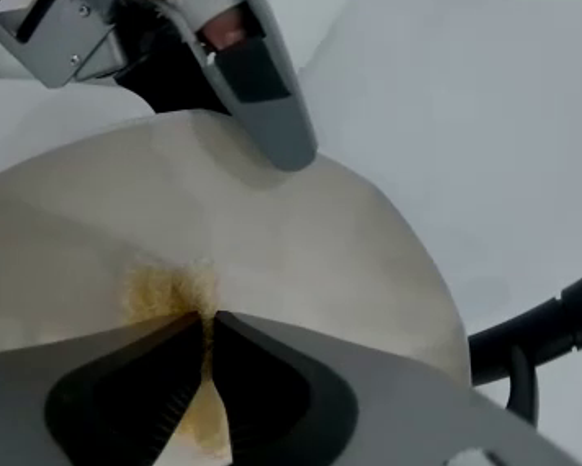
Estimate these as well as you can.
i need the depth for the yellow sponge
Tell me briefly.

It's about 94 mm away.

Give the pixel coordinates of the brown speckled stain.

I can't spot any brown speckled stain.

How much farther into the scene does the spot at pixel (350, 131) lie than the spot at pixel (76, 118)? Tell me briefly.

by 173 mm

